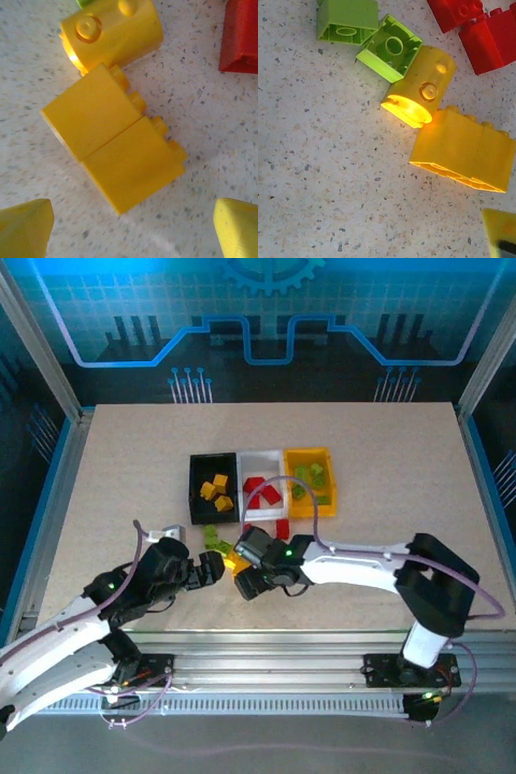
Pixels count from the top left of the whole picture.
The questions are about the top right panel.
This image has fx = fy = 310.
Input: side-to-side offset of the yellow cylinder at pixel (419, 88) from fingertips
Measure in millimeters. Digits only. Use signs: + is right.
Output: 12
Input: How much does the wrist need to advance for the fingertips to be even with the yellow cylinder at pixel (419, 88)? Measure in millimeters. Digits only.
Output: 112
